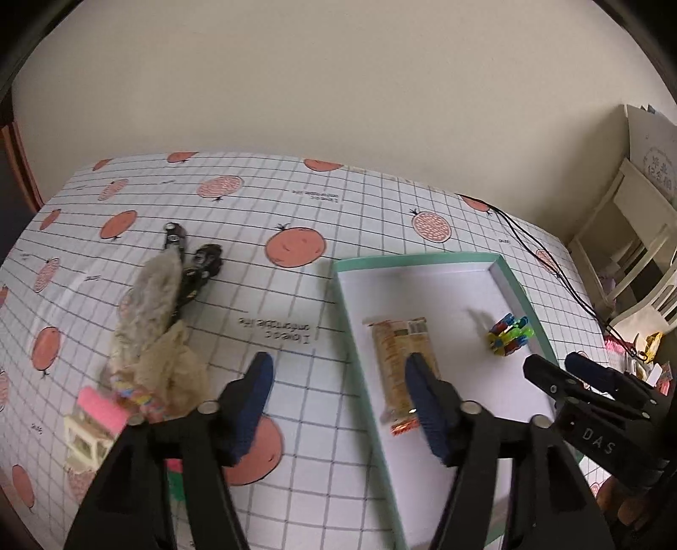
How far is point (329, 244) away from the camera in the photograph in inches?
11.83

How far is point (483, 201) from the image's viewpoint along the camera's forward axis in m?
0.454

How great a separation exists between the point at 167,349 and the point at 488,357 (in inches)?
11.77

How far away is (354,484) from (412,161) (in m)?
0.479

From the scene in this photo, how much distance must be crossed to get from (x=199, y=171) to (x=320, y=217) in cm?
24.7

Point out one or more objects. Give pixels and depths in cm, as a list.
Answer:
- tablecloth (296, 212): 32.8 cm
- tray (423, 259): 27.5 cm

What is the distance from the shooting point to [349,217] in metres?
0.335

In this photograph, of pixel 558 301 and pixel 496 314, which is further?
pixel 558 301

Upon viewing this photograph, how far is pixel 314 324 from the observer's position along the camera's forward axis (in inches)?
9.38

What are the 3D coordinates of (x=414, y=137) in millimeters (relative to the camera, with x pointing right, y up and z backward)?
(136, 269, -384)

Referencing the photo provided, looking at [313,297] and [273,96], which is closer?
[313,297]

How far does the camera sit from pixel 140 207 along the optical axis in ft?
1.003

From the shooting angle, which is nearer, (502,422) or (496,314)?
(502,422)

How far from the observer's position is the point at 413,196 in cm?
39.2

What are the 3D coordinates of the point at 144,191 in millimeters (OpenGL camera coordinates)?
(-329, 172, -330)

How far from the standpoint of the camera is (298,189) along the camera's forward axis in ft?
1.177

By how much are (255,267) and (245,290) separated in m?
0.032

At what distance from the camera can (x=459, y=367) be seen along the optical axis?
226mm
